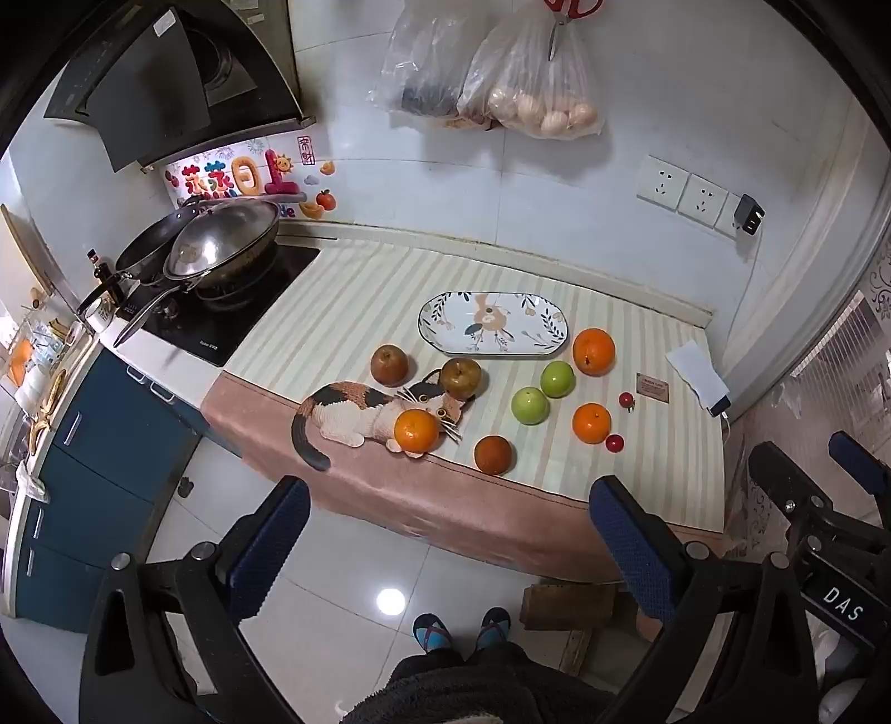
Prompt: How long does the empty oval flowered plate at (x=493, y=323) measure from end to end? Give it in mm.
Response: around 284 mm

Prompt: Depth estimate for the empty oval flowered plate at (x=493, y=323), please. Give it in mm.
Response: Roughly 642 mm from the viewpoint.

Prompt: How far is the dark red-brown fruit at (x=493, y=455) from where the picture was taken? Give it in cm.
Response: The dark red-brown fruit at (x=493, y=455) sits about 45.5 cm away.

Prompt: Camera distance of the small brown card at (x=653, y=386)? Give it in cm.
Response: Roughly 56.8 cm.

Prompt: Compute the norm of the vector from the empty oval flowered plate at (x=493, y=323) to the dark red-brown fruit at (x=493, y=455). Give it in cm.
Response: Just about 28.2 cm.

